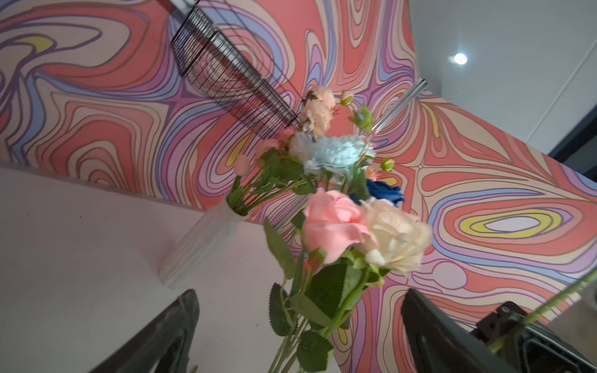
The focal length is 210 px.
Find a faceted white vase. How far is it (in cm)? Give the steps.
Position in the image: (212, 232)
Edges: (186, 233), (210, 254)
Size in pixels = sqrt((210 - 186)^2 + (254 - 233)^2) = 32 px
True size: about 6.7 cm
Distance = focal length * true size / size in pixels = 210 * 6.7 / 32 = 44.0 cm
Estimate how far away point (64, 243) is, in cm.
38.8
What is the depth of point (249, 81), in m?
0.531
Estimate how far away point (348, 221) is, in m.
0.166
